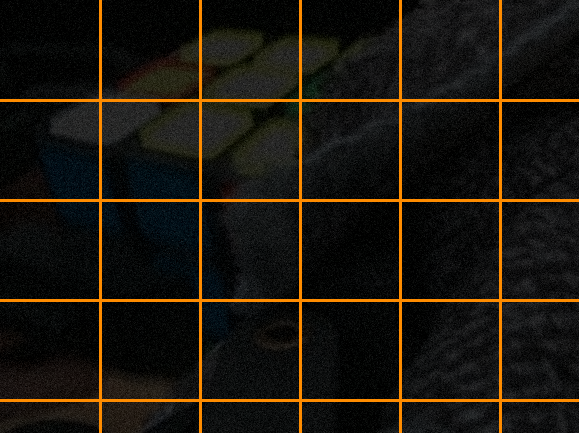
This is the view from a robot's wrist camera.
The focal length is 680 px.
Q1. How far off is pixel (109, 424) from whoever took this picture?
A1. Pixel (109, 424) lies at roughly 31.8 cm from the camera.

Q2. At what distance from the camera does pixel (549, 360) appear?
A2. Pixel (549, 360) lies at roughly 6.4 cm from the camera.

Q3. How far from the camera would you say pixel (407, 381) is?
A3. The camera depth at pixel (407, 381) is 6.9 cm.

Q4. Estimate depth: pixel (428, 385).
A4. Pixel (428, 385) has a depth from the camera of 6.6 cm.

